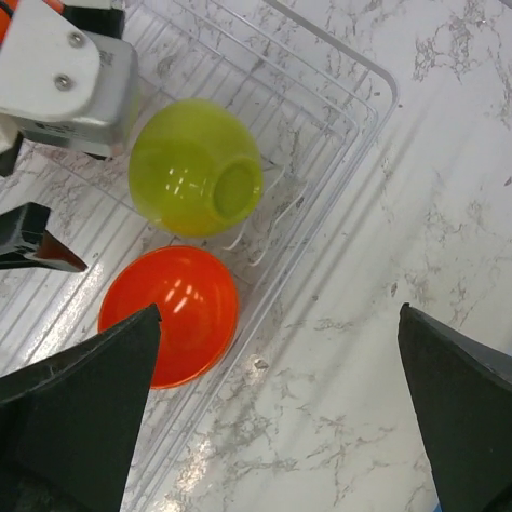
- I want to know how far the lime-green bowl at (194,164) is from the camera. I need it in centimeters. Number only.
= 30.1
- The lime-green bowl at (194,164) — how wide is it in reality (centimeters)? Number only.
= 9.6
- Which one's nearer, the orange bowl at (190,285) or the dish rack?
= orange bowl
